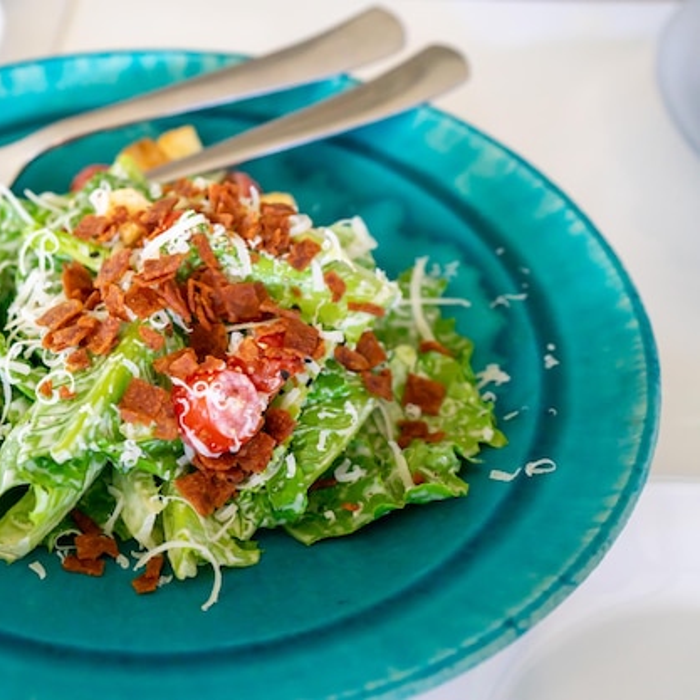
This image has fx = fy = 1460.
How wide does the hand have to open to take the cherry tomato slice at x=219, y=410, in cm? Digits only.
2.4
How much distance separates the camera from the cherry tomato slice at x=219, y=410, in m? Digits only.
0.374
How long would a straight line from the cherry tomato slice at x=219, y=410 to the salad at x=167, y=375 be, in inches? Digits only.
0.8
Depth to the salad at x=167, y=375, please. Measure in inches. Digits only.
15.2
